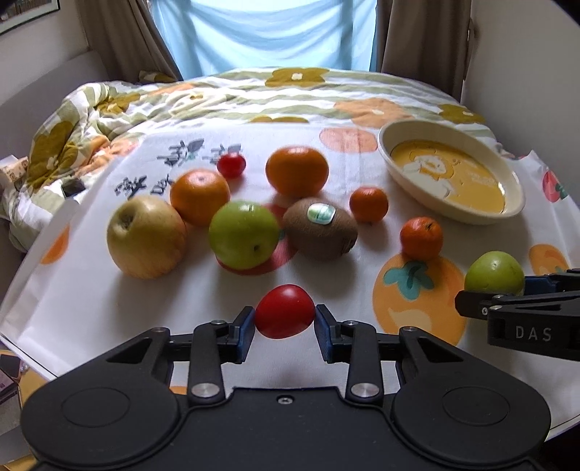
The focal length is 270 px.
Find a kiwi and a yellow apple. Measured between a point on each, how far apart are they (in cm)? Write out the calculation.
Kiwi: pixel (329, 241), depth ≈ 20.0 cm
Yellow apple: pixel (145, 231), depth ≈ 18.5 cm
Gap in the image plane ≈ 13.8 cm
Depth gap = 20.0 − 18.5 = 1.5 cm
Distance = √(gap in the image plane² + depth gap²) = √(13.8² + 1.5²) = 13.9 cm
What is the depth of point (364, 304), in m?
0.196
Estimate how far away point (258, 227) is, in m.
0.196
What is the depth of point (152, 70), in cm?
128.0
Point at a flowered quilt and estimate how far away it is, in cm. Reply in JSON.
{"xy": [101, 121], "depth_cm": 81.2}
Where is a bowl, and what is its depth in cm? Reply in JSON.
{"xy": [468, 188], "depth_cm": 26.6}
